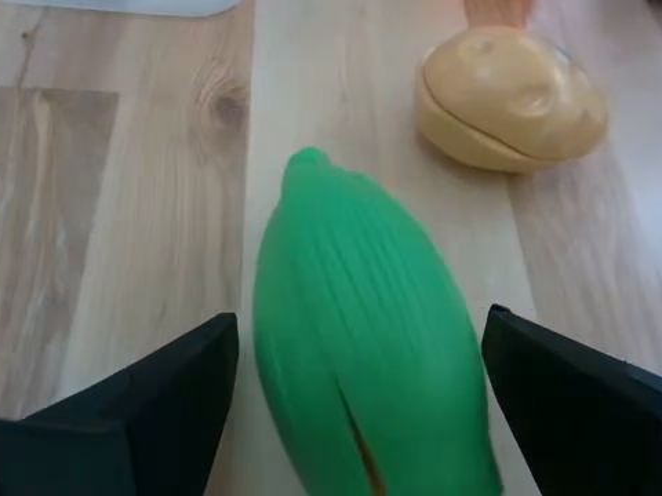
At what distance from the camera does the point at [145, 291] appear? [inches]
The depth is 4.8in.
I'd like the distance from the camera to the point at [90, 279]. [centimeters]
Around 12.1cm.
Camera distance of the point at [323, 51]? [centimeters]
17.1cm, roughly.
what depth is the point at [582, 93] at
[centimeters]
The depth is 13.2cm.
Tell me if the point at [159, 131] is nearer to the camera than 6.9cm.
No.
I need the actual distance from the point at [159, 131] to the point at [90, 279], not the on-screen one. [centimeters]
roughly 5.4cm
